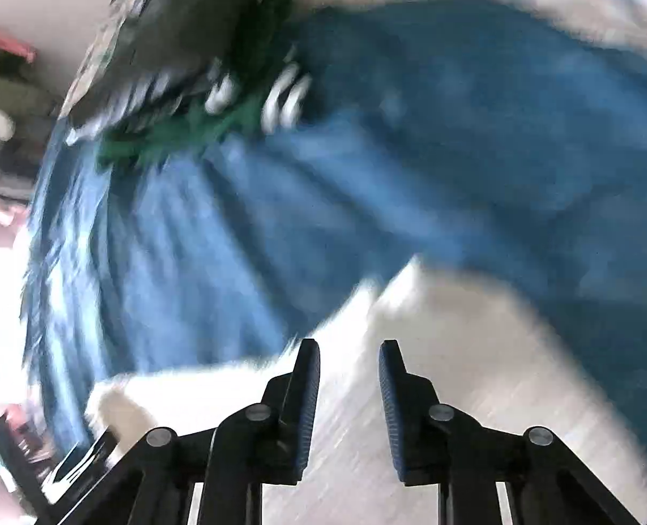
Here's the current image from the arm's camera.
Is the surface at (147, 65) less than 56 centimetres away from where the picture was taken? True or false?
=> True.
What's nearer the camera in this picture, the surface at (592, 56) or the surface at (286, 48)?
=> The surface at (592, 56).
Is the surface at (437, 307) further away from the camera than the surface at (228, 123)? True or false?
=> False.
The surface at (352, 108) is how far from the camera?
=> 29.7 centimetres.
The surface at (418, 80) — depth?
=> 26.8 centimetres.
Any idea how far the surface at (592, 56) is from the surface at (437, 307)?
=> 28.0 centimetres.
